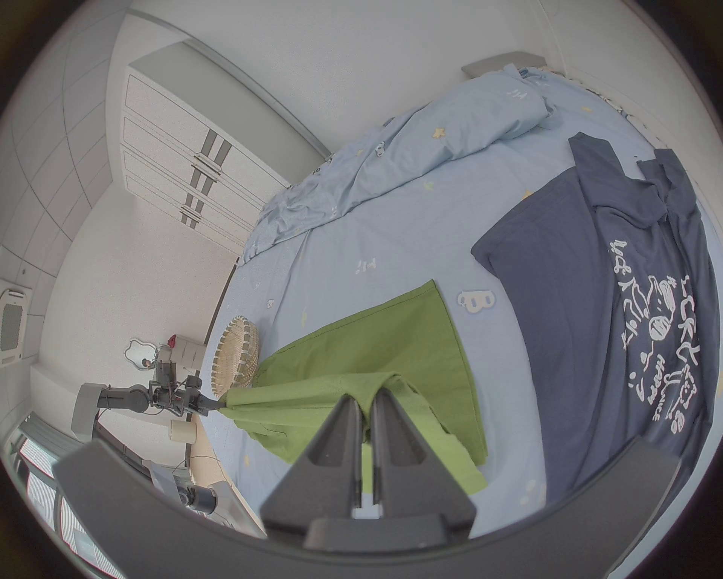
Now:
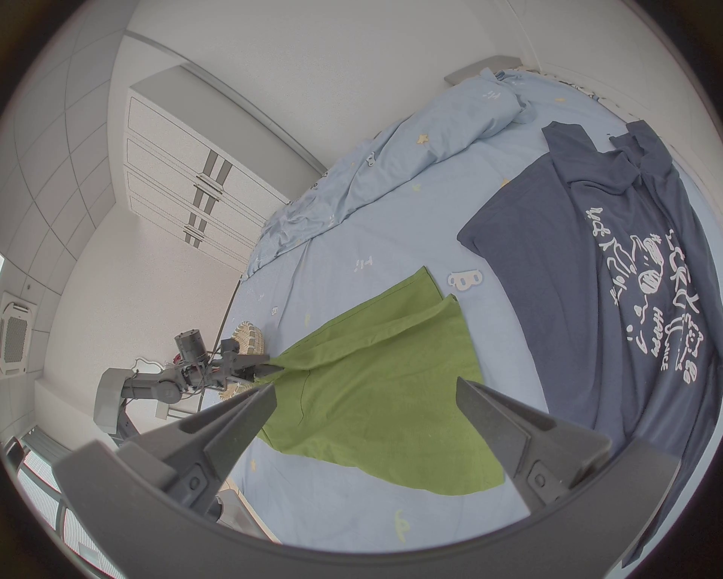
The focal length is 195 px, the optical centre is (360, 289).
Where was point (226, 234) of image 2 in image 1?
[223, 216]
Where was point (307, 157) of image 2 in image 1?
[311, 139]
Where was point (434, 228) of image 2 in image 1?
[446, 236]
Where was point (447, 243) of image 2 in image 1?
[460, 256]
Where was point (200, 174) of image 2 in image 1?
[198, 154]
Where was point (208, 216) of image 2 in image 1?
[206, 197]
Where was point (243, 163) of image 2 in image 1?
[242, 143]
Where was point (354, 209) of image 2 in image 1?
[359, 202]
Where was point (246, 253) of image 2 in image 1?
[244, 235]
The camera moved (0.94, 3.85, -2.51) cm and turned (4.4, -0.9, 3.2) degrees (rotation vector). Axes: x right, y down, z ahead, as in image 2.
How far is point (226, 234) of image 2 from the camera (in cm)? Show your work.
In image 1: (223, 216)
Lens distortion: too large to triangulate
Depth by eye ≈ 160.9 cm
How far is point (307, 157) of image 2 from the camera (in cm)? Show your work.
In image 1: (311, 139)
Lens distortion: too large to triangulate
Depth by eye ≈ 139.0 cm
